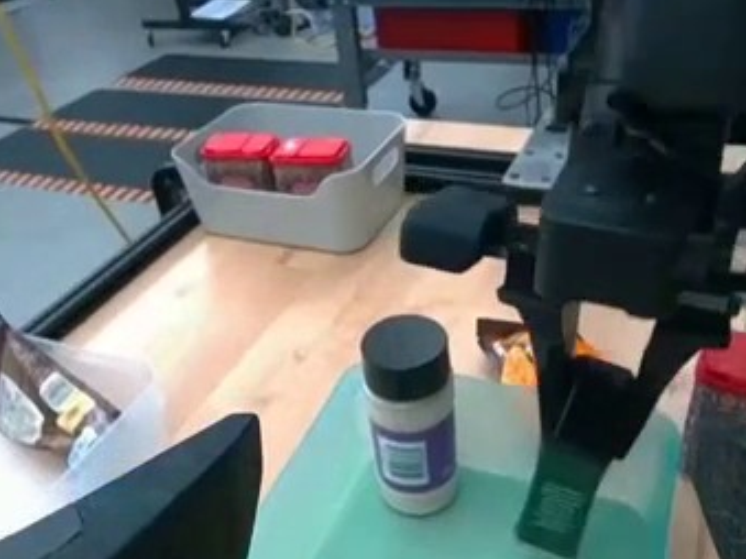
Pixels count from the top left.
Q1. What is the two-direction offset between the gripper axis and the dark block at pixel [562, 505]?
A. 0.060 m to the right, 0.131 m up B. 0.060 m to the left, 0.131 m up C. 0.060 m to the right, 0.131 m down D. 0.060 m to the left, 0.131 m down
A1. C

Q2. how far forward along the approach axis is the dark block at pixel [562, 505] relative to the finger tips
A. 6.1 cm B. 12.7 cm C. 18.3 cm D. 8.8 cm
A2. C

